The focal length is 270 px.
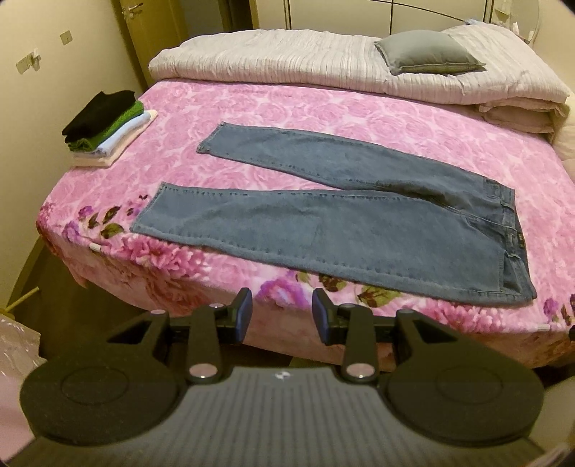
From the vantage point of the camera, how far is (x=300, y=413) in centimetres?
4.8

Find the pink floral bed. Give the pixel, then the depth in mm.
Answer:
[323, 119], 768 mm

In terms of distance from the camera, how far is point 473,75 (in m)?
0.671

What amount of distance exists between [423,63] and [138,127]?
1085mm

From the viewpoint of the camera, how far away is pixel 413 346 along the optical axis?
0.223 ft

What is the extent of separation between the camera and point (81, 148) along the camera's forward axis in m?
0.699

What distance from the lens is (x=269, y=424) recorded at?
4.5 cm

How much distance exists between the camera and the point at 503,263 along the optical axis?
42.1 centimetres

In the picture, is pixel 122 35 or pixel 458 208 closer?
pixel 458 208

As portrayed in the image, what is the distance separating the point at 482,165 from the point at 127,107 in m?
1.181

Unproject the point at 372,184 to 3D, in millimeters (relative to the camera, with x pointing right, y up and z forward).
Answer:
(195, 109, 575)

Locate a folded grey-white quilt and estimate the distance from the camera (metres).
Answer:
[323, 68], 0.855 metres

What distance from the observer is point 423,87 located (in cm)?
76.8

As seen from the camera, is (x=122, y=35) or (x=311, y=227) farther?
(x=122, y=35)

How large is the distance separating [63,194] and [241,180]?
69.4cm

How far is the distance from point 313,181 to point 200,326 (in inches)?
21.31

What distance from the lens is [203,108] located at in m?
0.879

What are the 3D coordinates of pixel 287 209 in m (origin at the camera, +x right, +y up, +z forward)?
(0.004, 0.050, 0.554)

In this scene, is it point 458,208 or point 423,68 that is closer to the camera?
point 458,208

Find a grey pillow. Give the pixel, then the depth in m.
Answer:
(428, 54), 0.737 m
